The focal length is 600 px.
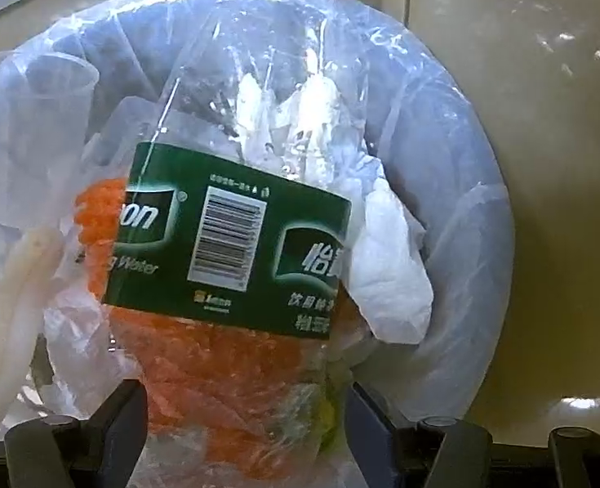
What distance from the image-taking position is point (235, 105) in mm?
247

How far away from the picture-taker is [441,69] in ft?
0.71

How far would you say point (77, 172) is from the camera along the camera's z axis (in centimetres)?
24.1

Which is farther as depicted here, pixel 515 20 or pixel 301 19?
pixel 301 19

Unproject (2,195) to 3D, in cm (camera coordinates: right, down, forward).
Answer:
(-13.1, -2.2, 24.7)

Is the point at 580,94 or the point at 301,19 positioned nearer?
the point at 580,94

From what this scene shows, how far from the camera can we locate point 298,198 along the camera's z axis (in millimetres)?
210

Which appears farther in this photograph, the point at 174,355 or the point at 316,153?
the point at 316,153

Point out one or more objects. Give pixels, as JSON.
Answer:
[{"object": "crushed water bottle", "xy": [239, 221]}]

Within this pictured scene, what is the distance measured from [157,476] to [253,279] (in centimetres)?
7.9

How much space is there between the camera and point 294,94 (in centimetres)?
24.5

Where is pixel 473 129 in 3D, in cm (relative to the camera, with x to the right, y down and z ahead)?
(6.3, -4.1, 21.1)

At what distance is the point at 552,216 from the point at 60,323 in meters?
0.18

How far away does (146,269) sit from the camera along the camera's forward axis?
0.18 metres

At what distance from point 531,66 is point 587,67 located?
0.089ft

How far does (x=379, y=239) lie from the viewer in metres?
0.23

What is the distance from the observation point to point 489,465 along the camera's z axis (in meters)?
0.08

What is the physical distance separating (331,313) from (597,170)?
4.48 inches
